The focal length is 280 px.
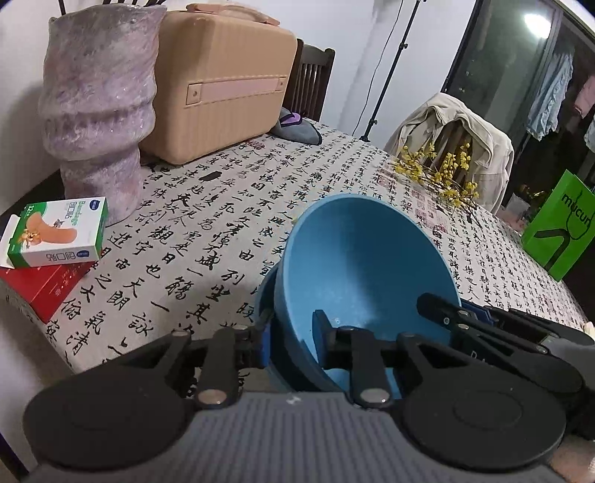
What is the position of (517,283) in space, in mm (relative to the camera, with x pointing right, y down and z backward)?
(474, 77, -450)

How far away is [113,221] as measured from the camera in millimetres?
277

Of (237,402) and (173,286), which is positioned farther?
(173,286)

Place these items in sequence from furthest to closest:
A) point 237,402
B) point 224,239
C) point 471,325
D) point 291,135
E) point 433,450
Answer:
point 291,135 > point 224,239 > point 471,325 > point 237,402 > point 433,450

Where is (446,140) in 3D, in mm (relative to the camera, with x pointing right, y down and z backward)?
(744, -528, -1160)

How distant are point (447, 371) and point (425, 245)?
0.16 metres

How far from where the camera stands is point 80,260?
19.3 cm

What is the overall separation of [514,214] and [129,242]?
4.28 m

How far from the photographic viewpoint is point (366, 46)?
1427mm

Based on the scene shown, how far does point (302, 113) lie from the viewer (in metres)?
1.07

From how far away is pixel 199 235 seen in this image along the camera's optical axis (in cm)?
31.1

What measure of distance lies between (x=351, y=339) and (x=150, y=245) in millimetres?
259

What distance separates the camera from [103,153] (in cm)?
21.0

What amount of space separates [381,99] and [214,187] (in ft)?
5.35

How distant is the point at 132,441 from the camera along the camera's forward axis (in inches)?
1.50

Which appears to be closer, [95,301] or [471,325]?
[471,325]

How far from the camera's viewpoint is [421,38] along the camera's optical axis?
1.28 meters

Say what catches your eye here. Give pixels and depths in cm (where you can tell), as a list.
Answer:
- tan case [222, 77]: 34.5 cm
- red box [40, 290]
- calligraphy tablecloth [193, 230]: 31.4 cm
- pink vase [99, 108]: 17.7 cm
- blue bowl [366, 260]: 22.7 cm
- green bag [558, 226]
